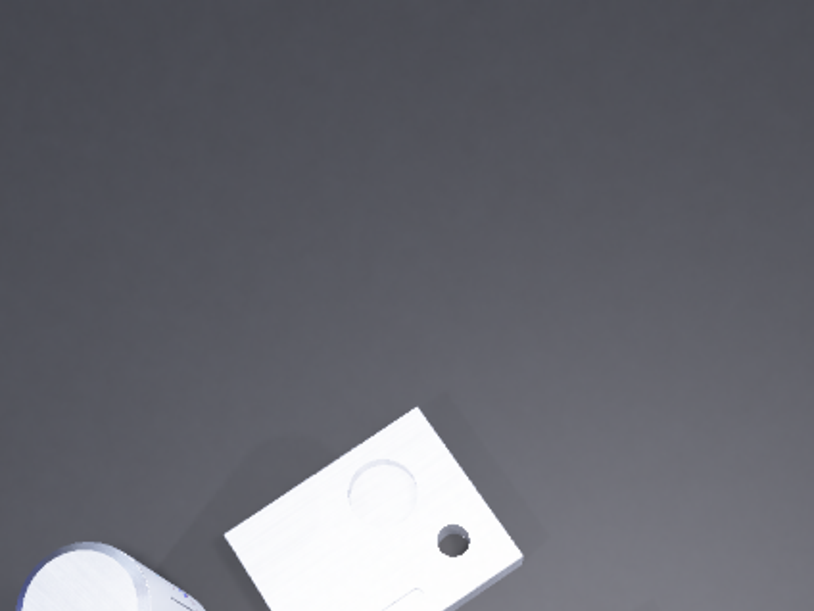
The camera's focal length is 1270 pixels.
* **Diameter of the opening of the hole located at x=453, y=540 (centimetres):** 1.6
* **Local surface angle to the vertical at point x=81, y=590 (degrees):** 90
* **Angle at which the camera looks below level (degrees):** 69
